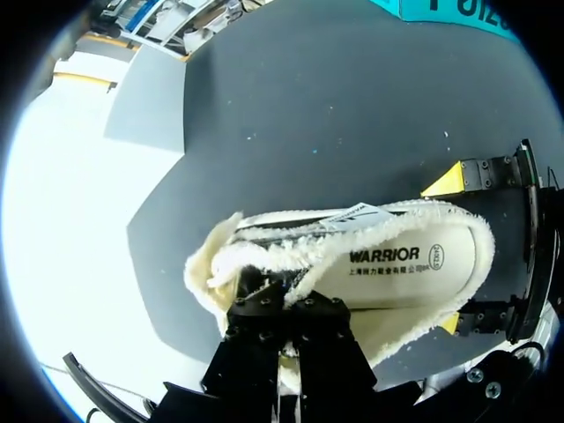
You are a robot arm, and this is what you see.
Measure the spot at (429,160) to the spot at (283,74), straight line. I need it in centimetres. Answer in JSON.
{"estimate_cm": 18.0}
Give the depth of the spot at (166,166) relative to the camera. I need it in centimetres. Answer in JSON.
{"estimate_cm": 25.4}
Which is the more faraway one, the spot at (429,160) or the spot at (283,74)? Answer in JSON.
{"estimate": "spot at (283,74)"}
